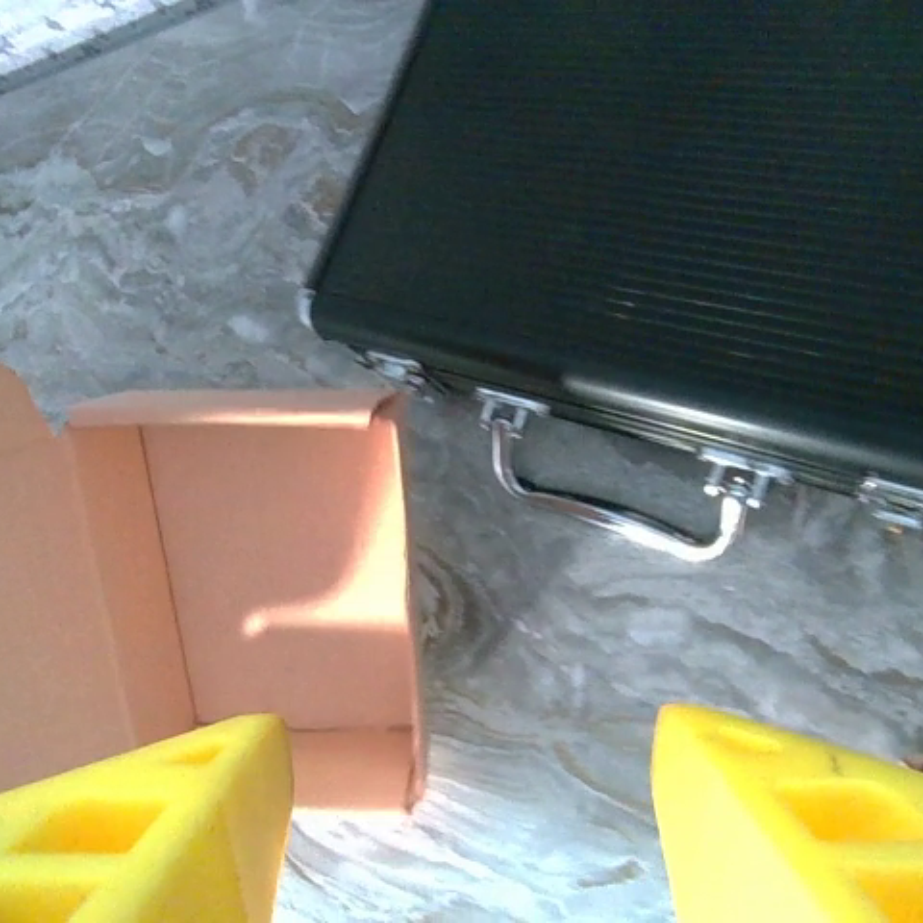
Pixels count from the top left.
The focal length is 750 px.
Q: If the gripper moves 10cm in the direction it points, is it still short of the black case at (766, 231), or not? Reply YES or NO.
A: YES
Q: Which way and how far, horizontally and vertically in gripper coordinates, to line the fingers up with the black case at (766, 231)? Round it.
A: It's 0.10m to the right and 0.04m up in the gripper's frame.
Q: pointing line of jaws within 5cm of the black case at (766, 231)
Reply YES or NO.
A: NO
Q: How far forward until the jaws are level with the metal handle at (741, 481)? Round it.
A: About 0.17m, forward only.
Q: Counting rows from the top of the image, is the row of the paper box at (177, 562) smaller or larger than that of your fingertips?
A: The row number is smaller for the paper box at (177, 562).
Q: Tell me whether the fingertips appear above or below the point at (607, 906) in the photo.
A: The fingertips appear above the point at (607, 906) in the photo.
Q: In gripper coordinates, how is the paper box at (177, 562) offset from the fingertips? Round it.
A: In the gripper frame, the offset from the fingertips to the paper box at (177, 562) is 0.11m to the left, 0.08m down and 0.17m forward.
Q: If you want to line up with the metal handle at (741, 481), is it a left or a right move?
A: It's right for the metal handle at (741, 481).
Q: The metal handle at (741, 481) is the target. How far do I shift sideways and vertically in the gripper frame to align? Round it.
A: Go 0.10m to the right and 0.05m down.
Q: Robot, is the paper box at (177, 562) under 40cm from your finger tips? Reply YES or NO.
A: YES
